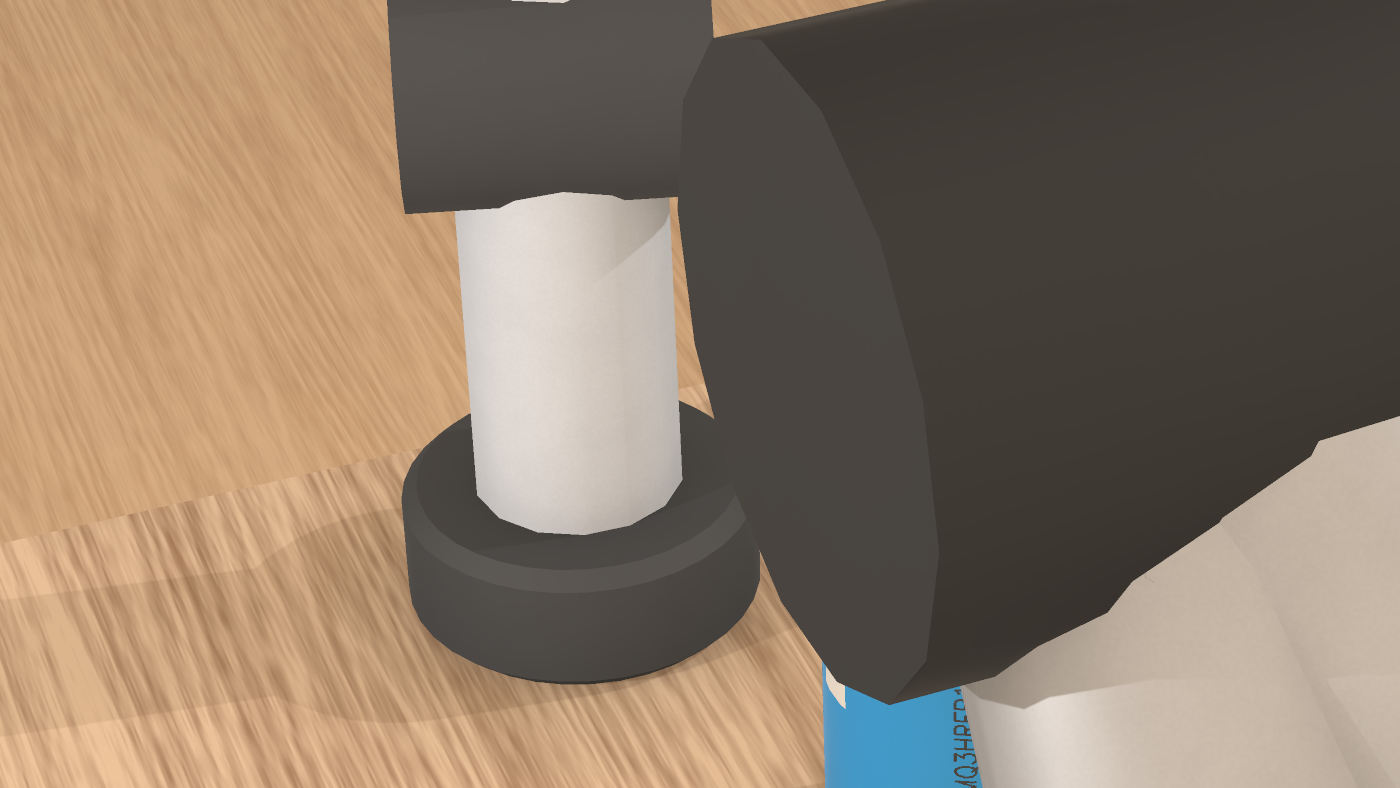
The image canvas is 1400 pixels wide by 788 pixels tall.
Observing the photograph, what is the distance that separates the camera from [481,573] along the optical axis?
104.8 centimetres

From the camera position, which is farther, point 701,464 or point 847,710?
point 701,464

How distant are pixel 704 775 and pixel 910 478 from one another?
425 millimetres

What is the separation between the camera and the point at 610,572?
1043mm

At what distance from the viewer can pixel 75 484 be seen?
2334 mm

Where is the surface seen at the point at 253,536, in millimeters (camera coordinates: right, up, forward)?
(-116, -37, 1120)

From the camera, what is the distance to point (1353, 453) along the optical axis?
627 mm

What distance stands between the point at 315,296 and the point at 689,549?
4.770 feet

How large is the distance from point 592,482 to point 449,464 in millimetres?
51

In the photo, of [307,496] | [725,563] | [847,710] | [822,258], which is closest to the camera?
[822,258]

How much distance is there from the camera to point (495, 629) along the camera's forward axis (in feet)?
3.457

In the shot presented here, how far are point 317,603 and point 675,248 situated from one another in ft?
4.689

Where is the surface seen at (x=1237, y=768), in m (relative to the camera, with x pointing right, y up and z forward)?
(0.079, -0.055, 0.632)

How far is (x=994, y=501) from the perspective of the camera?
0.610 metres

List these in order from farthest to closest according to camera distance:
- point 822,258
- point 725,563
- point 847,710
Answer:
point 725,563, point 847,710, point 822,258

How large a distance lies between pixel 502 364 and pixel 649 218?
5.2 cm

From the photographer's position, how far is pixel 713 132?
0.665m

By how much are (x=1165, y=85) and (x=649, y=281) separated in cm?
41.0

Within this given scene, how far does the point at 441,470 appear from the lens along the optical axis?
3.543 ft

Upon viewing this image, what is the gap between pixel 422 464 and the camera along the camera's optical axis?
1082mm

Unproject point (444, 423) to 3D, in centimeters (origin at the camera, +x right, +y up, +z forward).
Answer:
(-14.1, -1.6, 237.1)

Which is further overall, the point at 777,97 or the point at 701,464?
the point at 701,464
